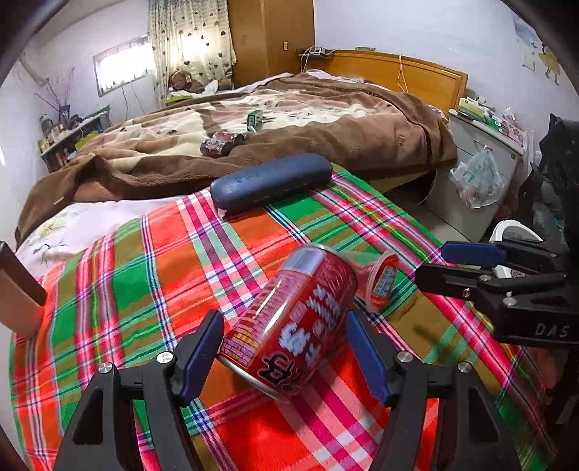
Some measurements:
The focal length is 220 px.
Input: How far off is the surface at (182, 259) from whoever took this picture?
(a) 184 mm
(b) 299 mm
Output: a
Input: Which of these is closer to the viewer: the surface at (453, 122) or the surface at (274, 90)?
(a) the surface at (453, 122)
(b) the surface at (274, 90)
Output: a
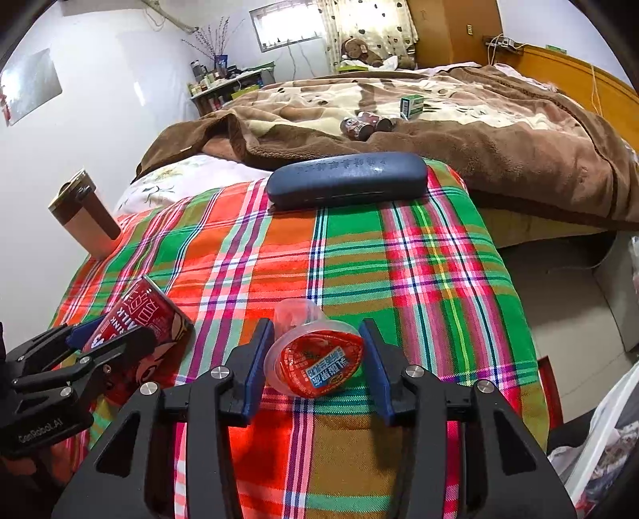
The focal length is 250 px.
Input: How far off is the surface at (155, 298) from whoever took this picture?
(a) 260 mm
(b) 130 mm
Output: b
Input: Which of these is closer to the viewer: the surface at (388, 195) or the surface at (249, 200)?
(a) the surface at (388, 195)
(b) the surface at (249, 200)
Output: a
